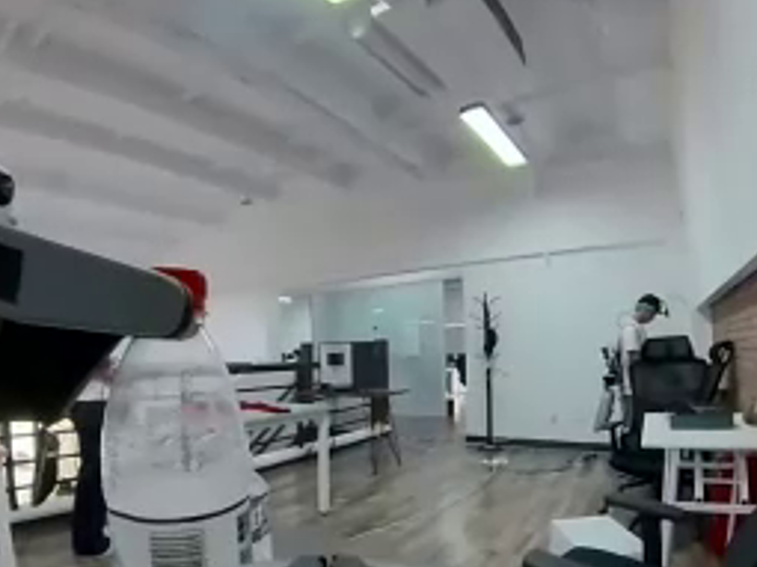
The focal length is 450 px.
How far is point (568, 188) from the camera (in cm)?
434.8
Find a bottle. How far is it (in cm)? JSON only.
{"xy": [182, 476], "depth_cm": 17.6}
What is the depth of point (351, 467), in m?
4.27
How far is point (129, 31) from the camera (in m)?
2.58
